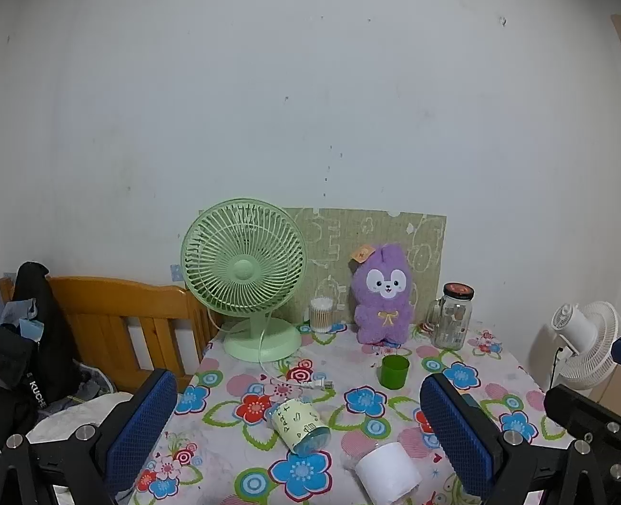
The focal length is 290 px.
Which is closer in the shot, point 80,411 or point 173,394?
point 173,394

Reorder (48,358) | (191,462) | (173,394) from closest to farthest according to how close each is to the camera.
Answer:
(173,394)
(191,462)
(48,358)

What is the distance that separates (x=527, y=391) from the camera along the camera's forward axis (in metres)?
0.420

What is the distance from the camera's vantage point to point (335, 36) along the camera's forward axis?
55.9cm

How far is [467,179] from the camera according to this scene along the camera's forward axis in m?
0.649

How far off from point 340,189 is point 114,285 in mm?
635

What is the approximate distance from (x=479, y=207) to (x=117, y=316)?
3.383ft

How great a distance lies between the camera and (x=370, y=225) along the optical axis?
677 mm

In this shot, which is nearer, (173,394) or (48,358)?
(173,394)

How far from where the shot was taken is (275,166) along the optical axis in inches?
25.22

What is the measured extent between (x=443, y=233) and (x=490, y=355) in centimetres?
31.7

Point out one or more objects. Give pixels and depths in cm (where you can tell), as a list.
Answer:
- cotton-swab jar (322, 314): 67.5 cm
- white cable (294, 383)
- pale-green printed cup (299, 427): 32.7 cm
- small green cup (394, 371): 46.4 cm
- white cup (387, 475): 24.7 cm
- glass jar (453, 316)

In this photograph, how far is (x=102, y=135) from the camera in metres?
0.594

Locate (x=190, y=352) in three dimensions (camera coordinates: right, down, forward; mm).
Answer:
(-337, 274, 738)

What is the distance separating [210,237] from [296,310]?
339 mm

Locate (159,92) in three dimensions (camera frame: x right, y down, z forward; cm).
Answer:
(-36.1, -40.9, 57.9)

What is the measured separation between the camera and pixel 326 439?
0.349 m

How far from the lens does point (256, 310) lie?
516 mm
